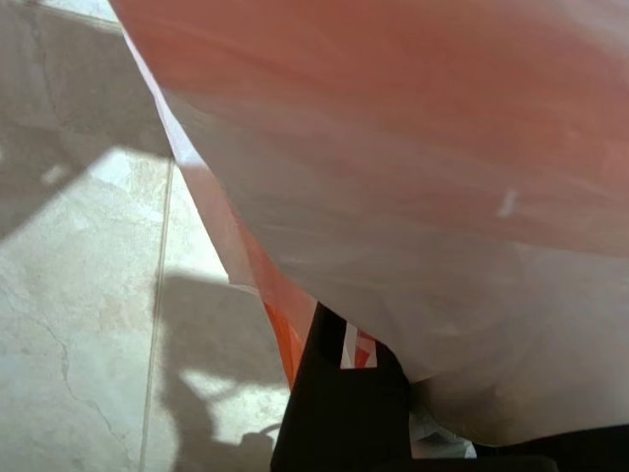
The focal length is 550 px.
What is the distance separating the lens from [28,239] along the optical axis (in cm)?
35.8

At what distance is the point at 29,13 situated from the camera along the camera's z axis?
281 mm

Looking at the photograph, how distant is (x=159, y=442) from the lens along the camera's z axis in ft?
1.567

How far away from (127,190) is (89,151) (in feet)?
0.095

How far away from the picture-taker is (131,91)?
29.4 centimetres

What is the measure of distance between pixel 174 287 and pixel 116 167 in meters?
0.091

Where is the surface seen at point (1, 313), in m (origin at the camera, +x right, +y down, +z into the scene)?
(-0.218, 0.054, 0.408)

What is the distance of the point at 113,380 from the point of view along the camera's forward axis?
1.444ft

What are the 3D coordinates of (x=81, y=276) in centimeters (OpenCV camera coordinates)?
(-15.0, 2.6, 37.2)

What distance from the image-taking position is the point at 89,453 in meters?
0.494

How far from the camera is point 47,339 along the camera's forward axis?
16.50 inches

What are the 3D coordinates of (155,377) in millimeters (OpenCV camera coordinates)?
(-119, 107, 432)

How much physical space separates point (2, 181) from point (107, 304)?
10.1 cm

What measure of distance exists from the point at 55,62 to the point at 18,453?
1.217ft

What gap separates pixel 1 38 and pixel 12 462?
0.387 meters

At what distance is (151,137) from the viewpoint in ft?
1.004

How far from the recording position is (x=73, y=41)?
0.936 ft

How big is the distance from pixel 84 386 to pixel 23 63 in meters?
0.261
